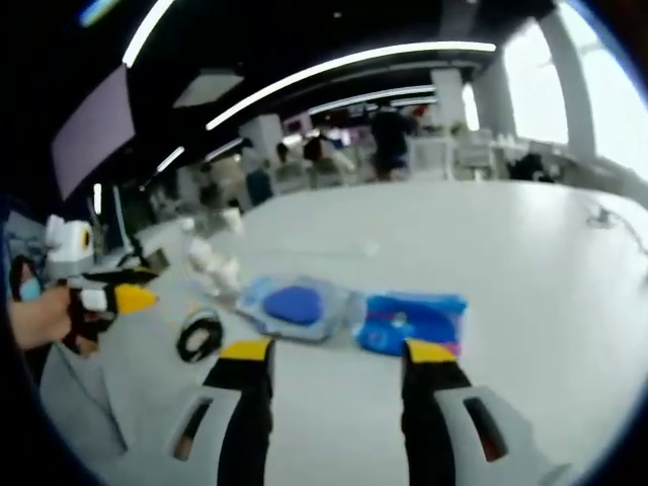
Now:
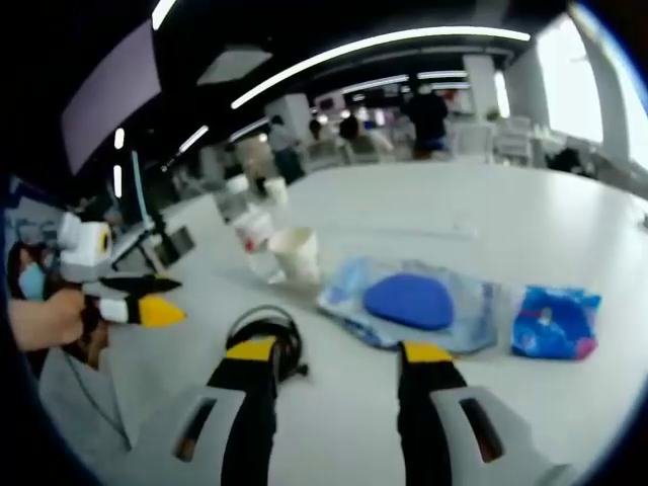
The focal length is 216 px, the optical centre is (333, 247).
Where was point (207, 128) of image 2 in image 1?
[183, 148]
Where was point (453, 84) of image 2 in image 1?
[422, 99]
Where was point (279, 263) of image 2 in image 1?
[214, 280]
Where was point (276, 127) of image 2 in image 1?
[246, 149]
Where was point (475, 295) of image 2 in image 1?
[341, 300]
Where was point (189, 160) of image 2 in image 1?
[166, 180]
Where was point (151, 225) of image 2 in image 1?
[131, 249]
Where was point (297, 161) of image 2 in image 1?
[266, 183]
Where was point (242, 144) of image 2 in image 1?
[217, 164]
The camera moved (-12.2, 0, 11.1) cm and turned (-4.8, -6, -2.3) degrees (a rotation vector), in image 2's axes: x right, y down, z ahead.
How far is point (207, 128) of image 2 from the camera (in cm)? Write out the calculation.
In image 1: (183, 148)
Lens distortion: too large to triangulate
Depth by eye ≈ 423.3 cm
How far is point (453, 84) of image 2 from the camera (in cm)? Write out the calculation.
In image 1: (422, 99)
Lens distortion: too large to triangulate
Depth by eye ≈ 346.7 cm
